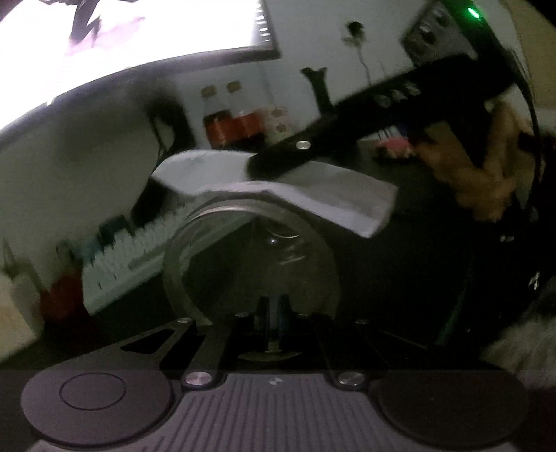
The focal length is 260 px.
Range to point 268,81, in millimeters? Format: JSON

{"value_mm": 692}

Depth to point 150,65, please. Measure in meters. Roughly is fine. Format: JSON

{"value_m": 0.28}

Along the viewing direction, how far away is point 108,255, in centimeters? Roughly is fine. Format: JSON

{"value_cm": 33}

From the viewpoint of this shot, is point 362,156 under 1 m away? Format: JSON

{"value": true}

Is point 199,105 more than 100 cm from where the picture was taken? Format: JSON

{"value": false}

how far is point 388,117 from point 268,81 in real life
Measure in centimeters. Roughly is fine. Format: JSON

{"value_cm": 72}

